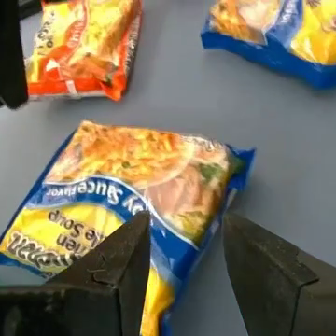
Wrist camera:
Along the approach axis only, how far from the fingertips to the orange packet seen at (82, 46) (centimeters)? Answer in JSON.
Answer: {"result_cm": 18.5}
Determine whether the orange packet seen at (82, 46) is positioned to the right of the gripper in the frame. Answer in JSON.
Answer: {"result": false}
